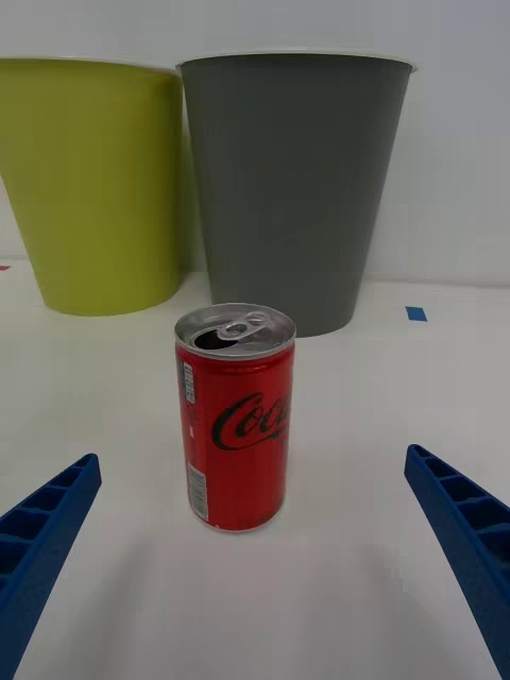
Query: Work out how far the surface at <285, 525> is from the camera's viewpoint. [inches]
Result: Around 8.3 in
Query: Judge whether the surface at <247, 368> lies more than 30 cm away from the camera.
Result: No
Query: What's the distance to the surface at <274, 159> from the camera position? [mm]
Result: Around 320 mm
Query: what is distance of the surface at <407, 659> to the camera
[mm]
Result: Around 158 mm
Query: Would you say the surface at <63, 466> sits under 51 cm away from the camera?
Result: Yes
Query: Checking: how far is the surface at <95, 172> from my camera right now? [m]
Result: Around 0.372 m
